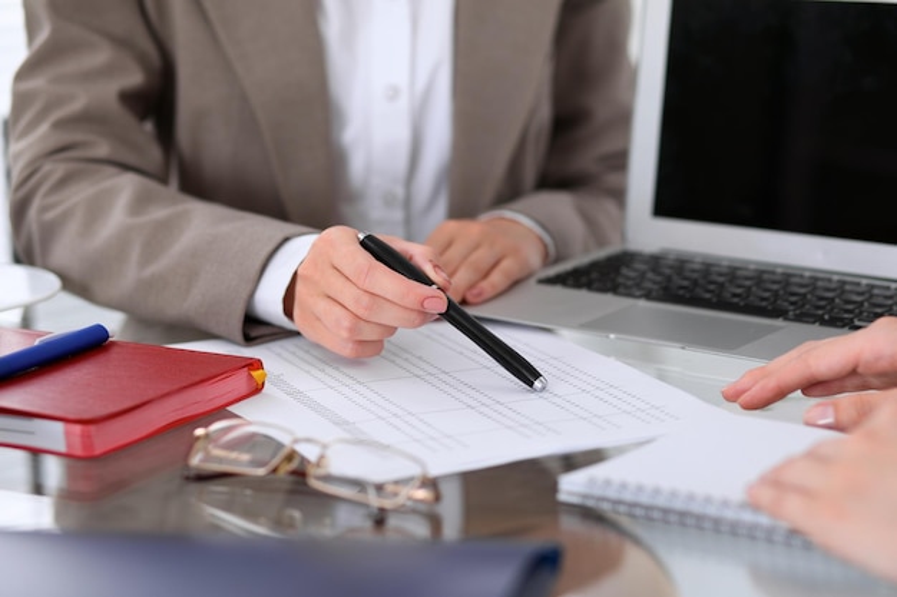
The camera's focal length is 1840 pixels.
| the black pen seen at (x=459, y=315)_width | 1.1 cm |
| the eyeglasses seen at (x=314, y=461) real-world length | 12.5 cm |
| the eyeglass frame depth (from camera) | 92.5 cm |
| larger of pair the printed document and the black pen seen at (x=459, y=315) | The printed document |
